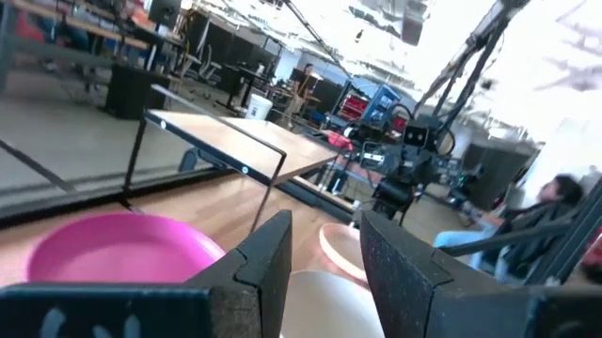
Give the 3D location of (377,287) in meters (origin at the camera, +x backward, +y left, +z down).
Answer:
(-0.088, -0.022, 0.034)

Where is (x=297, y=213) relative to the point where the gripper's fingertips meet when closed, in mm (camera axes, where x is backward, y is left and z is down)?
(-586, 22, 76)

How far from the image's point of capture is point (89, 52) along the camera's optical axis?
11.117 ft

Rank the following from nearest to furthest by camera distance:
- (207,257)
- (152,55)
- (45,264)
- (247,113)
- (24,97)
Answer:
(45,264), (207,257), (24,97), (152,55), (247,113)

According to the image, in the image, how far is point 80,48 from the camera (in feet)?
10.935

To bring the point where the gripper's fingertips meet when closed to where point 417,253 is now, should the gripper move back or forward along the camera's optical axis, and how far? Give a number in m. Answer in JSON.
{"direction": "back", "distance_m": 0.037}

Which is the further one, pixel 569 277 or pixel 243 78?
pixel 243 78

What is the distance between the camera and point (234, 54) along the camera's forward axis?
4.792m

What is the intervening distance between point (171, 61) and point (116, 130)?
1.959m

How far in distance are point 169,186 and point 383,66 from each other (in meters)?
4.670

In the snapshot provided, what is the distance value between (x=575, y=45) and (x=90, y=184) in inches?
197.79

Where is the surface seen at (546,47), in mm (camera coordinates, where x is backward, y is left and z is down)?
(-3651, -2946, -1513)

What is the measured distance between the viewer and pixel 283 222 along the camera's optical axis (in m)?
0.093

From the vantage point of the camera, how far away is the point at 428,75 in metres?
4.557

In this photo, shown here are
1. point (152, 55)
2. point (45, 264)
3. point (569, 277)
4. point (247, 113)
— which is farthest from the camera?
point (247, 113)

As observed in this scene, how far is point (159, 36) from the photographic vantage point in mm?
3702

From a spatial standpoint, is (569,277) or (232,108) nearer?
(569,277)

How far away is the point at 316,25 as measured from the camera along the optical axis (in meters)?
4.680

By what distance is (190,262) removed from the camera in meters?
0.382

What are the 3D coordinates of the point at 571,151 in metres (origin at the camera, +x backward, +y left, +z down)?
(-3.563, -3.175, -0.241)

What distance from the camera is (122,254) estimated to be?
0.346 m

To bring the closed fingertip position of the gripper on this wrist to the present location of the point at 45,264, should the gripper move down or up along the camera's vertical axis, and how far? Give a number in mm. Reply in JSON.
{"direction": "down", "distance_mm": 66}

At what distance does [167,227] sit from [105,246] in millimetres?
74

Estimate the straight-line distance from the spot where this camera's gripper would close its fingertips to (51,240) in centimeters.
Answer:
32.2

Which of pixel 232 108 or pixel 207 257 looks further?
pixel 232 108

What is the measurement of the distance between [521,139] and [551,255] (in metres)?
4.544

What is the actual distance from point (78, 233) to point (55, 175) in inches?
82.81
